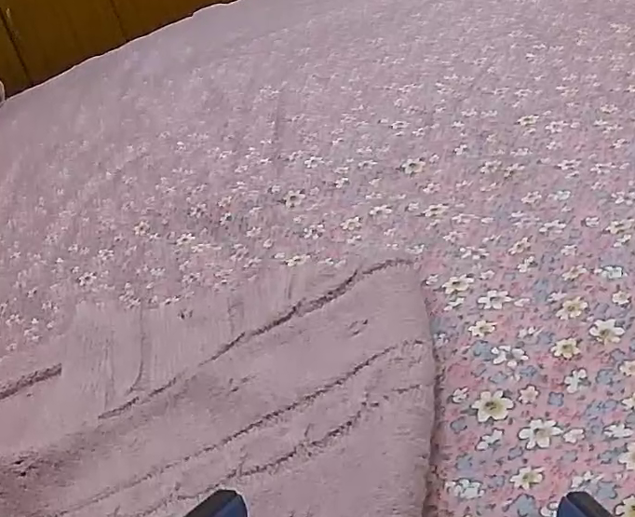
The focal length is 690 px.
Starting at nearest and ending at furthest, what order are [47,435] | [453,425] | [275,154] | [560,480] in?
1. [560,480]
2. [453,425]
3. [47,435]
4. [275,154]

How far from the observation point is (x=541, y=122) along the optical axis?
386 mm

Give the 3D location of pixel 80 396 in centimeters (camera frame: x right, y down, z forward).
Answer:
(-10.9, 6.0, 30.0)

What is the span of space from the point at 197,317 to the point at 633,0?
1.531 feet

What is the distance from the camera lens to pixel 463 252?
0.295 meters

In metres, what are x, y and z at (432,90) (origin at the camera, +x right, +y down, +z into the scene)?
(0.079, -0.120, 0.483)

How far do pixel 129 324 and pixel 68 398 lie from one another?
4.8 centimetres

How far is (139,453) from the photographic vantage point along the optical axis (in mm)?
244

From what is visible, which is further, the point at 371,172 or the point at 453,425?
the point at 371,172

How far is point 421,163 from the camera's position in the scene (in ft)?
1.274

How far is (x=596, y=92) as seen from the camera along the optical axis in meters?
0.396

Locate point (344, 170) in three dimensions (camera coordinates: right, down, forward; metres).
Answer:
(0.015, -0.053, 0.413)

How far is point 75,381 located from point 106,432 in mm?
62

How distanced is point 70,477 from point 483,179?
241 mm

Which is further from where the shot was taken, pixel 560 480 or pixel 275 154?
pixel 275 154

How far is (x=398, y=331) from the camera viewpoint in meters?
0.241

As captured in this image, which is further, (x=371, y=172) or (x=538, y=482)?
(x=371, y=172)

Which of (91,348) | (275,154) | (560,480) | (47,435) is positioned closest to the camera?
(560,480)

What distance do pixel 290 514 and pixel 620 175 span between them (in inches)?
8.77

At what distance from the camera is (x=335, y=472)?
20.0cm

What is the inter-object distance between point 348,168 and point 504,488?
10.28 inches

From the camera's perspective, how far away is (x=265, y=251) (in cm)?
35.9

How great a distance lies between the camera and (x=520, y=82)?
44.7 cm
